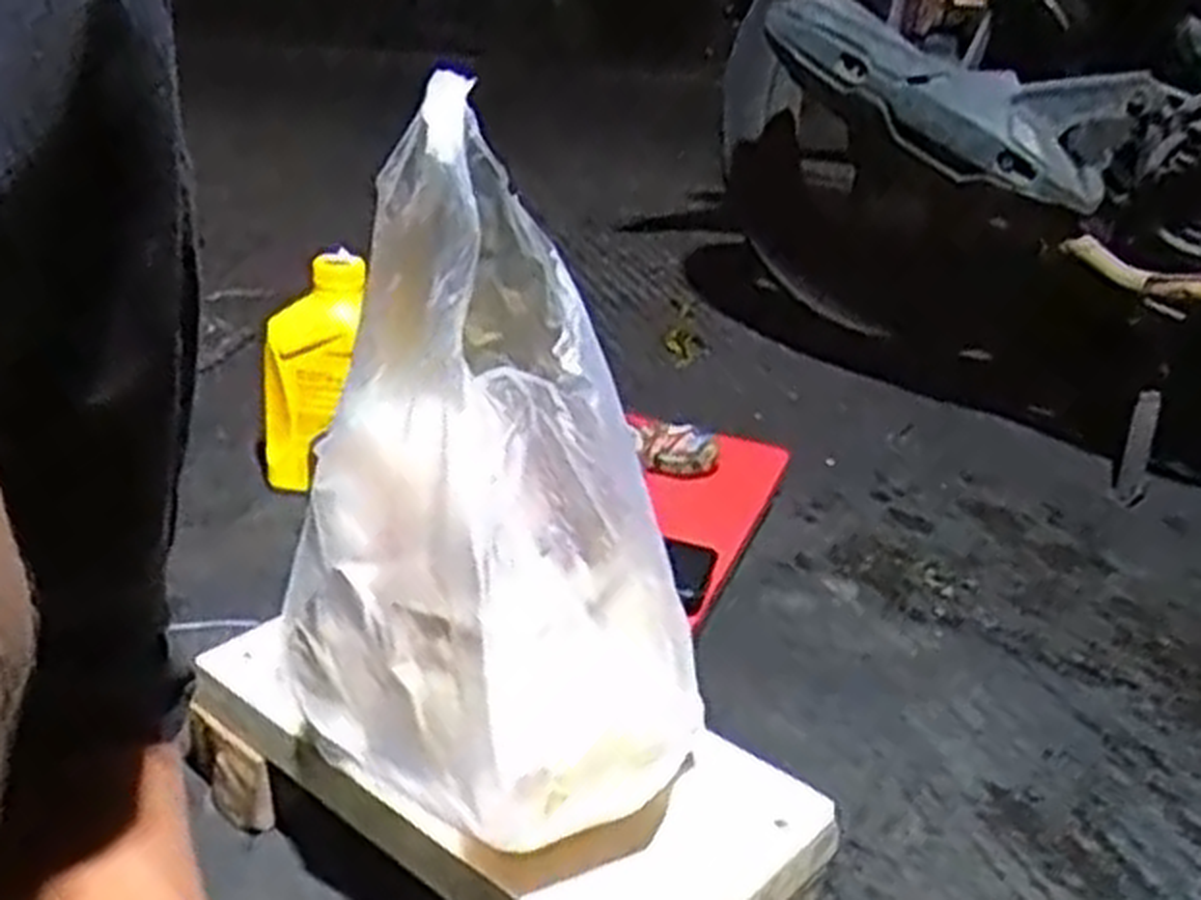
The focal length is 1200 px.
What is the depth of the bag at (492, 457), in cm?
52.7
